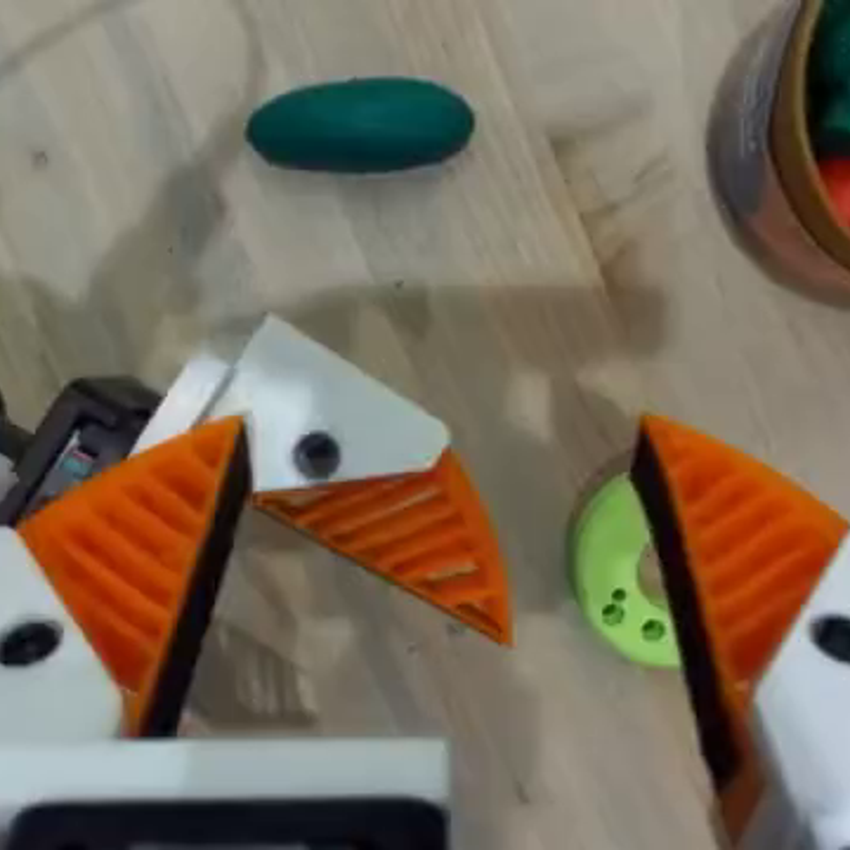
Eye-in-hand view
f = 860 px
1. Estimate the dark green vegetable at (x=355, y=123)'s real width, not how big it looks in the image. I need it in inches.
1.4 in
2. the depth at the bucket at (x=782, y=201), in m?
0.299 m
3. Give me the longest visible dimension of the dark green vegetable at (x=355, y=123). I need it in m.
0.090 m
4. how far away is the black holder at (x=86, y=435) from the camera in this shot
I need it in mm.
187 mm
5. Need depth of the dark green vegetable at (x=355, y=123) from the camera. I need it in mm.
332 mm
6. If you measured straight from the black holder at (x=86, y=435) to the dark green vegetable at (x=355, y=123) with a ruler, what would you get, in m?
0.193 m
